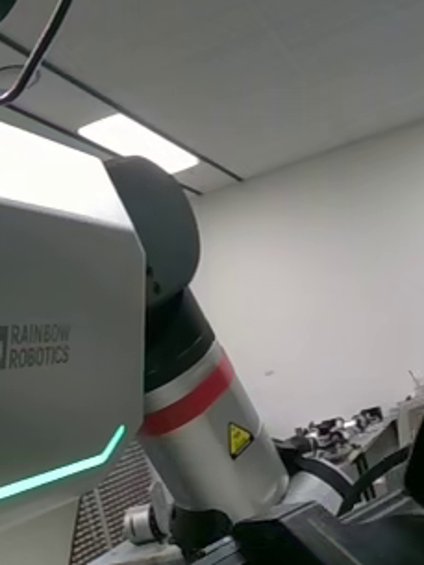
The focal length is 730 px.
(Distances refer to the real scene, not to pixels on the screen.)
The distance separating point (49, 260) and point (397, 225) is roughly 17.6 feet.
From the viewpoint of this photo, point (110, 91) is 13.6 feet away.
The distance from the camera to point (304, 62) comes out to 13.8 feet.
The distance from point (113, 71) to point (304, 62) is 3.6 feet.
